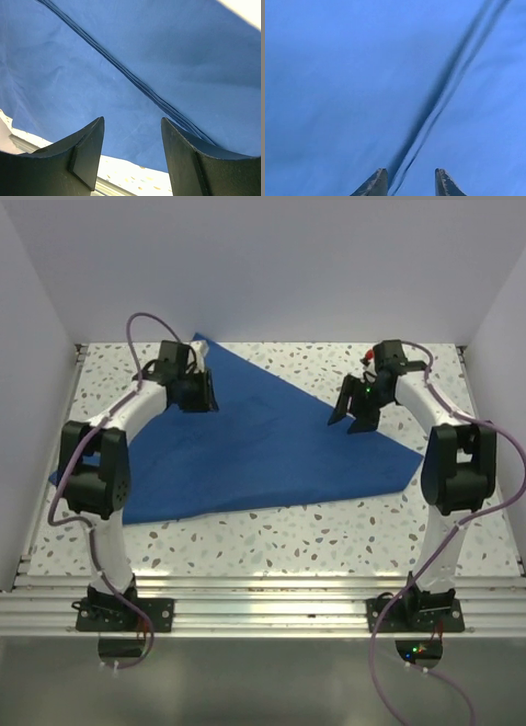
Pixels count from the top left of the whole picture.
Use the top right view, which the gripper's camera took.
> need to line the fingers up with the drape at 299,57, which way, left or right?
To bring the tool in line with the drape at 299,57, nudge it left.
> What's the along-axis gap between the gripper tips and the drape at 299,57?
Projected onto the approach axis, the distance from the fingertips to the drape at 299,57 comes to 82mm.
